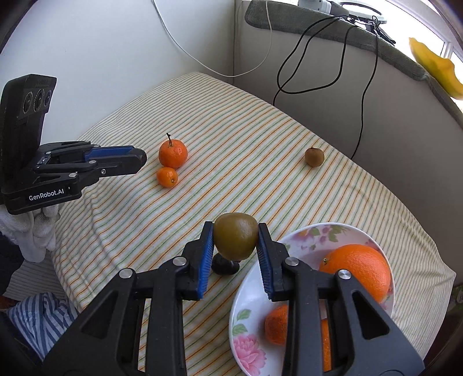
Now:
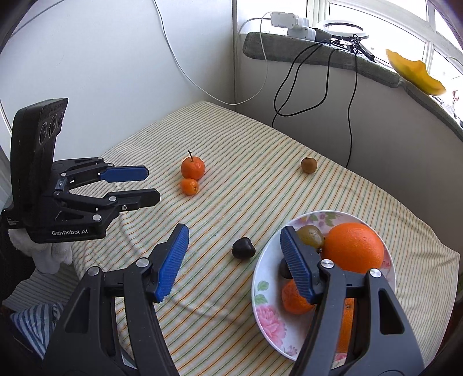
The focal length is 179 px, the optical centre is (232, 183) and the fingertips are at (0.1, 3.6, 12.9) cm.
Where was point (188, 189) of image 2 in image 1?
[165, 182]
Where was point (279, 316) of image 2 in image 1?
[259, 345]
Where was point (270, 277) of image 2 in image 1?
[254, 304]
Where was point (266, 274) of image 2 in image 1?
[249, 300]
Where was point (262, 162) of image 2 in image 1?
[257, 149]
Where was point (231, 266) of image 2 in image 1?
[211, 281]
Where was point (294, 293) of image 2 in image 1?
[277, 322]
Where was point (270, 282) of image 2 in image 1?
[252, 310]
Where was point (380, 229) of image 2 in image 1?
[386, 242]
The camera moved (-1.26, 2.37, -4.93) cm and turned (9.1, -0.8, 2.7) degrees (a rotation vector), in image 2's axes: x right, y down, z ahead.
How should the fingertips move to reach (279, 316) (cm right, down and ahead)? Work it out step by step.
In image 1: (259, 345)
Lens distortion: too large to triangulate
Depth by eye ~ 12.7 cm
Right of the camera ~ 4.3 cm
Down from the camera ~ 12.4 cm
From the fingertips = (right, down, depth) - fingertips = (4.3, 12.4, 12.7) - (0.1, 3.6, 12.9) = (4.2, 8.8, -0.2) cm
If I closed now, would that point be between the fingertips? no
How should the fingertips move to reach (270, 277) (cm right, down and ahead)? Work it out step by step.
In image 1: (254, 304)
Lens distortion: too large to triangulate
Depth by eye ~ 15.3 cm
Right of the camera ~ 3.7 cm
Down from the camera ~ 9.1 cm
From the fingertips = (right, down, depth) - fingertips = (3.7, 9.1, 15.3) - (0.1, 3.6, 12.9) = (3.6, 5.5, 2.4) cm
If I closed now, would that point be between the fingertips? no
